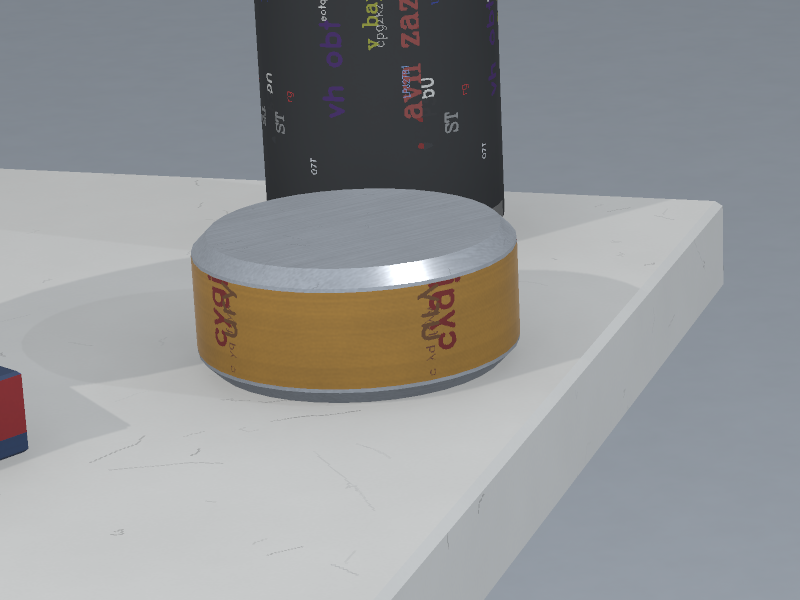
Input: Judging by depth only, is point (403, 31) nearer to the viewer than point (398, 347)?
Output: No.
Input: depth of point (538, 76) relative to the can at (356, 294), how much more
In centimeters, please.
Output: 369.8 centimetres.
Input: Point (244, 89) vs point (481, 9): is the first one nearer the camera?
Output: No.
Input: Is point (207, 220) at less than 30 centimetres from the camera?
Output: No.
Input: quick q: point (19, 137) under 800 centimetres from the cam?
Output: Yes.
